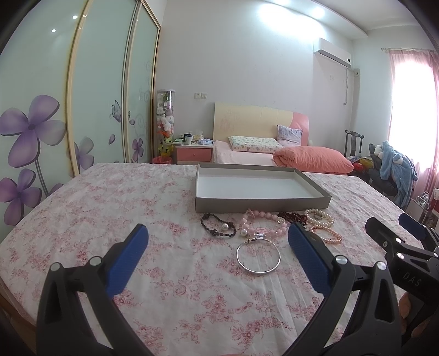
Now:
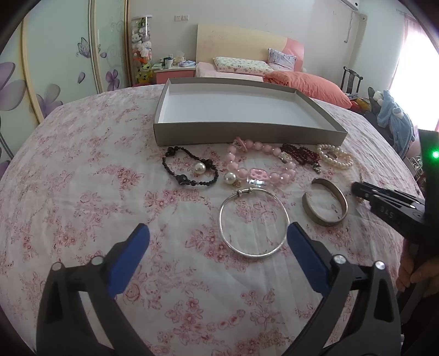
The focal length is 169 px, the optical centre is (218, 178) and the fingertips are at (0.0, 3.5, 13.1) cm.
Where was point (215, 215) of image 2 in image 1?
[234, 252]
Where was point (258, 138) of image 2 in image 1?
[262, 209]
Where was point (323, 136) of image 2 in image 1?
[312, 202]
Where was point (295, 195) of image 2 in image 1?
[285, 242]
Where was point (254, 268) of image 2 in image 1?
[258, 280]
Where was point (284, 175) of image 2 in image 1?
[278, 230]
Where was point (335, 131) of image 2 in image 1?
[323, 197]
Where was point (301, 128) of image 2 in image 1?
[295, 199]
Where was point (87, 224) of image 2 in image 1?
[148, 252]
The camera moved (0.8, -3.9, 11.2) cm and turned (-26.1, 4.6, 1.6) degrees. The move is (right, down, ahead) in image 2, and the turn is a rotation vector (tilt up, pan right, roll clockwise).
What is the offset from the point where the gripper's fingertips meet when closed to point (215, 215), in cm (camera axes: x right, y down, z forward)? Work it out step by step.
Match in image 1: (234, 252)
Lens distortion: too large to triangulate
Depth ≈ 15.4 cm
Right of the camera = (x - centre x) * depth / focal length = (215 - 218) * 15.4 / 169 = -0.3 cm
Down from the camera = (y - centre y) * depth / focal length = (215 - 178) * 15.4 / 169 = 3.4 cm
From the fingertips = (right, down, depth) - fingertips = (-0.3, 3.4, 15.4) - (0.0, 3.5, 13.1) = (-0.3, -0.1, 2.3) cm
Is that point where the fingertips would close? no
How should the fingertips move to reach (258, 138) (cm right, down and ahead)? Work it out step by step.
Match in image 1: (262, 209)
Lens distortion: too large to triangulate
Depth ≈ 22.3 cm
Right of the camera ≈ 5.4 cm
Down from the camera ≈ -5.5 cm
From the fingertips = (right, down, depth) - fingertips = (5.4, -5.5, 22.3) - (0.0, 3.5, 13.1) = (5.4, -9.0, 9.2) cm
Is that point where the fingertips would close? no
